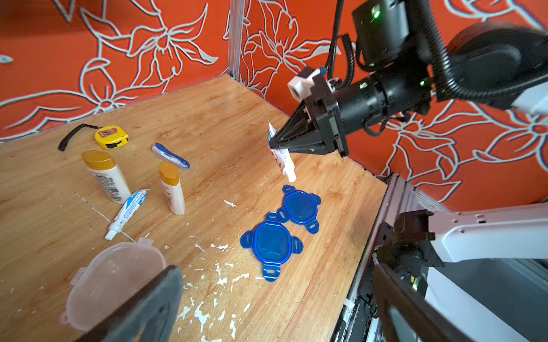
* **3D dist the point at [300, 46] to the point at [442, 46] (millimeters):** 522
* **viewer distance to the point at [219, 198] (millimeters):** 434
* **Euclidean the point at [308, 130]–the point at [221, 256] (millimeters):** 272
